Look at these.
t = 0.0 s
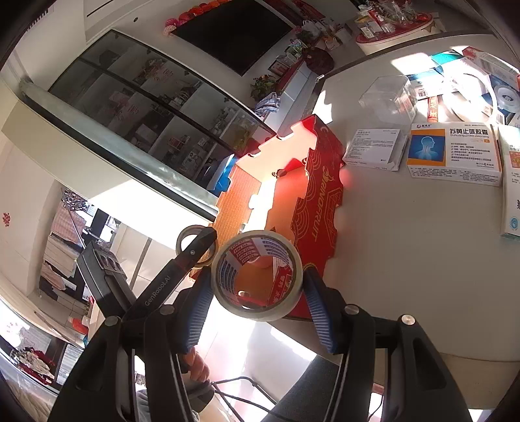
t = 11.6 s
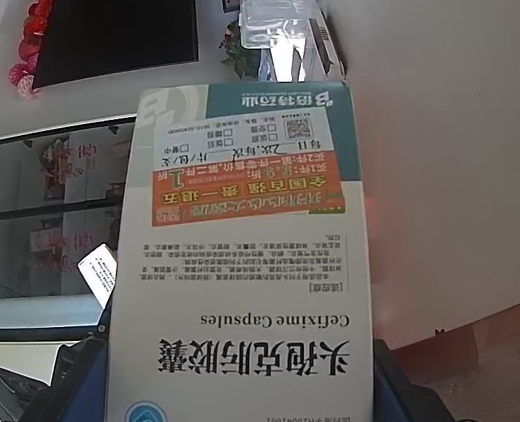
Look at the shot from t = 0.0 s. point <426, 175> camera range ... 17.3 centimetres.
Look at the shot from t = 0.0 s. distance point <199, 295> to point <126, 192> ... 115.8 centimetres.
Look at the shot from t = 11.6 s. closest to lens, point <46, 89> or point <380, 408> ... Point <380, 408>.
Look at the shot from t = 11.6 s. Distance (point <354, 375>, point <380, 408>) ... 1.1 centimetres.
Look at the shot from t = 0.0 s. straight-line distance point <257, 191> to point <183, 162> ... 125.1 centimetres.
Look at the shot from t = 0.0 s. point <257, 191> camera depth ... 46.1 centimetres.
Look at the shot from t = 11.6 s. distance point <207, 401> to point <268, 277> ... 3.5 centimetres.
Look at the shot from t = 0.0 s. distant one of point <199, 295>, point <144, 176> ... Point <144, 176>.
